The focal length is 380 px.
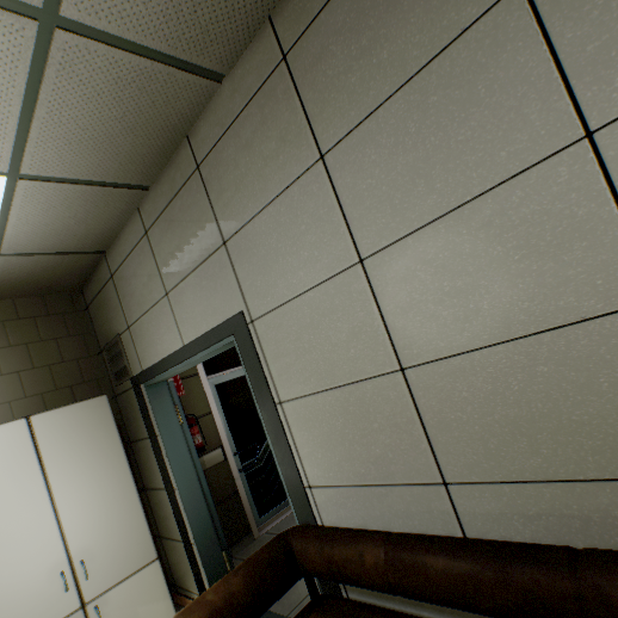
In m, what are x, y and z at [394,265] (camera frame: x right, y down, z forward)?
(0.34, -0.17, 1.55)

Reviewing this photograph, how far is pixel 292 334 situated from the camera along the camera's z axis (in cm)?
198

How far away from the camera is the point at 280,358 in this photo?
2.06 metres

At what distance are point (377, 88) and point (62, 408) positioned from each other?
3188 millimetres

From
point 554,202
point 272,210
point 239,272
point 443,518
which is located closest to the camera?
point 554,202

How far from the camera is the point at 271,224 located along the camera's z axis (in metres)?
1.97

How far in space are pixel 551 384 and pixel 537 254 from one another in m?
0.42

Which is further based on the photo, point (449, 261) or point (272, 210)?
point (272, 210)

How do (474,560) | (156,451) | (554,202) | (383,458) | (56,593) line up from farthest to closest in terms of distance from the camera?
(156,451), (56,593), (383,458), (474,560), (554,202)

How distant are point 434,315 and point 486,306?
0.19m

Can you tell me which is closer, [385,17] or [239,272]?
[385,17]

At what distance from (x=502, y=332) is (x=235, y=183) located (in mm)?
1521

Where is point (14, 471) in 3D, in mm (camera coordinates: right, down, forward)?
(-2171, 1203, 2669)

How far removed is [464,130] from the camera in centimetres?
132

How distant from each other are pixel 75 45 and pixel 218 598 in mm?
2402

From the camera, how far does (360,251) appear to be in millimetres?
1641

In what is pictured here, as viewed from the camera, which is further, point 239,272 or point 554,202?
point 239,272

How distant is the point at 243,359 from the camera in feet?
7.42

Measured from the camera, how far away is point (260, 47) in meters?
1.86

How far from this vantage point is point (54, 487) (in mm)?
2790

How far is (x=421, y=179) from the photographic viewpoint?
1.43 meters

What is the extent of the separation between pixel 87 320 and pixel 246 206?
2836mm

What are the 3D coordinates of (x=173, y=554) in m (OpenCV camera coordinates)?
(-1.29, 2.34, 3.44)
